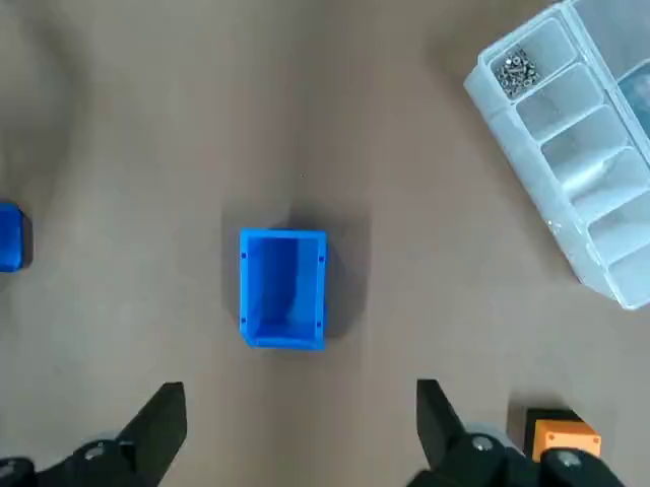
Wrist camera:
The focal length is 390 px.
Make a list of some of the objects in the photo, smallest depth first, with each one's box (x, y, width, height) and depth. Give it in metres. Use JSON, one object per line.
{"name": "clear plastic compartment organizer", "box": [465, 0, 185, 309], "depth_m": 0.491}
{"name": "orange and black block", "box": [524, 409, 77, 53], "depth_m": 0.539}
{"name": "blue plastic part", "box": [240, 229, 87, 121], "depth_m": 0.594}
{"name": "blue plastic part", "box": [0, 202, 24, 71], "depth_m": 0.606}

